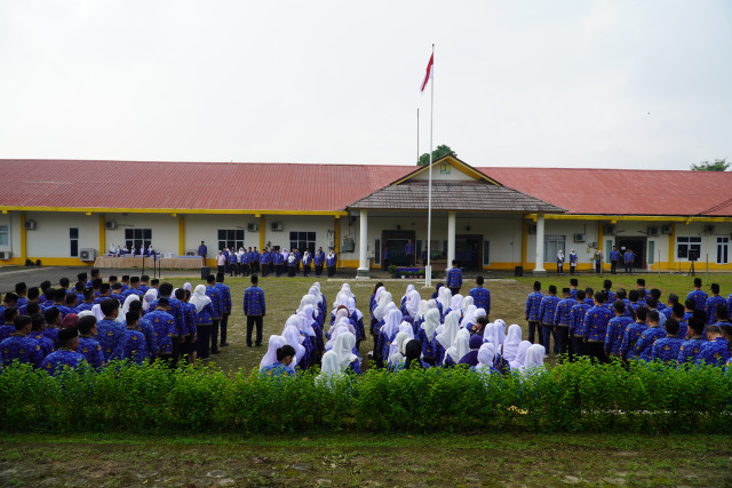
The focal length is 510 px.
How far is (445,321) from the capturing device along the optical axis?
283 inches

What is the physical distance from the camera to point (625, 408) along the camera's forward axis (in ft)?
18.6

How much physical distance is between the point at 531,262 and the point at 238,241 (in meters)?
15.1

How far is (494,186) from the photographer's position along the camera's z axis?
79.7ft

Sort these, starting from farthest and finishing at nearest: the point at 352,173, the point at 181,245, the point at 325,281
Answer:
the point at 352,173, the point at 181,245, the point at 325,281

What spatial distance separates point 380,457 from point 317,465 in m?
0.62

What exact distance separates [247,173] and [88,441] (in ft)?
84.1

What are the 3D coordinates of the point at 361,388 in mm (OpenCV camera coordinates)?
(-43, 1550, 5469)

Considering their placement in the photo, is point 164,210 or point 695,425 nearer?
point 695,425

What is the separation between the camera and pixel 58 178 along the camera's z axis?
27.8 metres

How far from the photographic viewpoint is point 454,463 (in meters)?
4.78

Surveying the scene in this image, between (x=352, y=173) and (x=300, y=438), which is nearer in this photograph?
(x=300, y=438)

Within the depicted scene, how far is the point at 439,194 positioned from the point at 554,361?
1480 centimetres

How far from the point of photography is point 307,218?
25.8 metres

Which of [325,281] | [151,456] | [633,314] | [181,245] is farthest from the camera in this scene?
[181,245]

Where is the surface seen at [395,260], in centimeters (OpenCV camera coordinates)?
(148, 81, 2573)

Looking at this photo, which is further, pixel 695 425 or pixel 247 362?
pixel 247 362

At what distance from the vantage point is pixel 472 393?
5.51m

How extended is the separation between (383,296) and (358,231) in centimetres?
1663

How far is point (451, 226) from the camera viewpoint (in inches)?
894

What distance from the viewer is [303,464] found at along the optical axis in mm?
4754

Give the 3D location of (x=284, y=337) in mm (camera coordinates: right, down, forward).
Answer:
(-1056, 1211, 6566)

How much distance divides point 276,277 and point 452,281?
10.8 metres
